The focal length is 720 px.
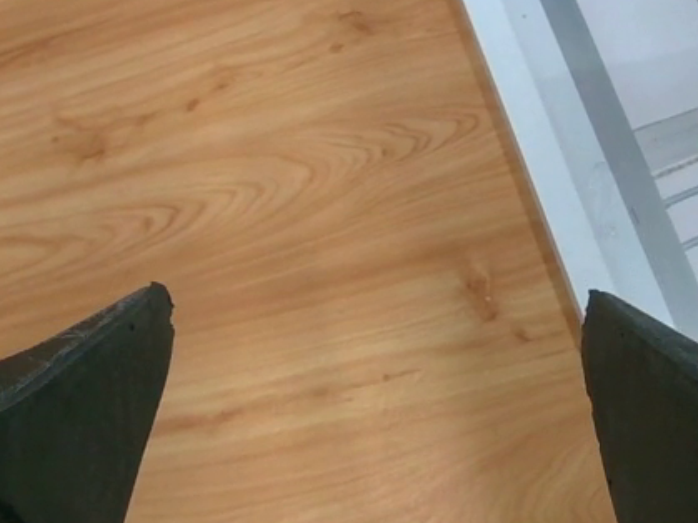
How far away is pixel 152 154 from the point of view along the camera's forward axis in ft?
1.457

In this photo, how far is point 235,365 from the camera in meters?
0.413

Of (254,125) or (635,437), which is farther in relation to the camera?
(254,125)

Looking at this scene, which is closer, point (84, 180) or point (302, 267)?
point (302, 267)

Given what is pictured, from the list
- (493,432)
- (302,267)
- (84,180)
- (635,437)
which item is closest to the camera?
(635,437)

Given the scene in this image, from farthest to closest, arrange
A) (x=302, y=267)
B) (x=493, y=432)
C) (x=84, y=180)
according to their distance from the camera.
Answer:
(x=84, y=180) → (x=302, y=267) → (x=493, y=432)

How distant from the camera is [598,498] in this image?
367mm

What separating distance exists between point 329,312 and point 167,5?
22.6cm

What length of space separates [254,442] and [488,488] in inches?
5.08

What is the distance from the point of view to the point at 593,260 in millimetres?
373

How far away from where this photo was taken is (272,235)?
422 mm

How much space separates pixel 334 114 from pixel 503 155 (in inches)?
4.07

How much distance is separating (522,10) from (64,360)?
0.370 meters

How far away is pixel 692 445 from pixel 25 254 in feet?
1.409

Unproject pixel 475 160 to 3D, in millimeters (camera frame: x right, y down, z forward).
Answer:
(72, -58, 407)

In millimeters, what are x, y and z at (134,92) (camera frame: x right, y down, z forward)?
(-135, -107, 453)

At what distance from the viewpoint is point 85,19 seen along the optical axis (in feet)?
1.538

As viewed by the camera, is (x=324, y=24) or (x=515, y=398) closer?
(x=515, y=398)

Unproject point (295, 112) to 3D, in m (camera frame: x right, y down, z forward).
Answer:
(-0.032, -0.090, 0.432)

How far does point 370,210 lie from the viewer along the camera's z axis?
1.358 ft

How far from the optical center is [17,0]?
480 millimetres

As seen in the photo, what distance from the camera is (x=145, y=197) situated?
44.1cm
